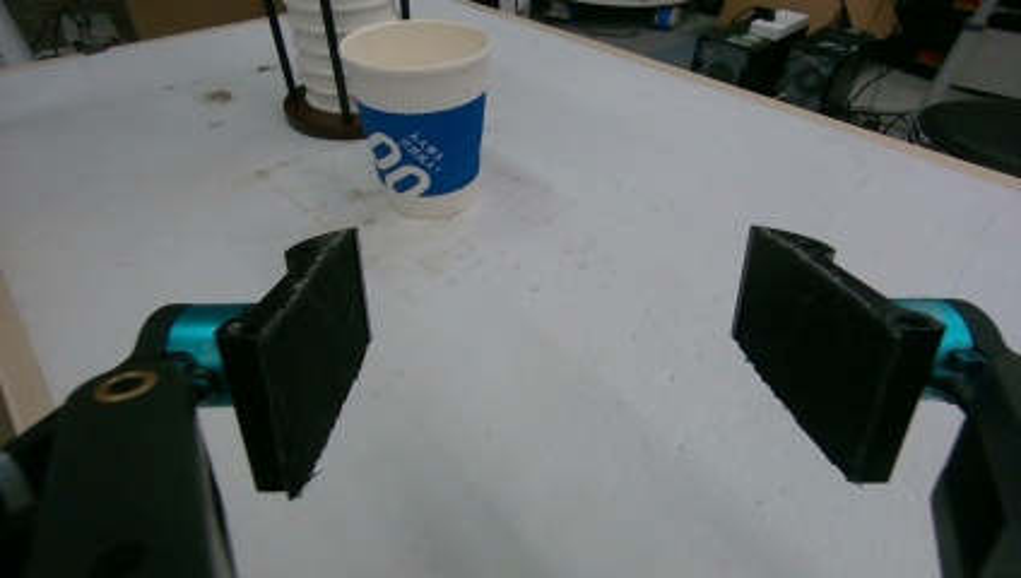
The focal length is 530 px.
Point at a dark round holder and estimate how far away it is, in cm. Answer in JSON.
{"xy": [321, 126], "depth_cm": 37.8}
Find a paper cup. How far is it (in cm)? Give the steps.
Location: (396, 51)
Endpoints: (359, 113), (482, 122)
Apparent span = sqrt((482 - 359)^2 + (122 - 113)^2) = 123 px
True span ≈ 6.4 cm
Distance = focal length * true span / apparent span = 530 * 6.4 / 123 = 27.6 cm
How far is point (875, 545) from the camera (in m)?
0.18
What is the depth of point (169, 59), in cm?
50.0
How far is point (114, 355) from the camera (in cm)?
23.1
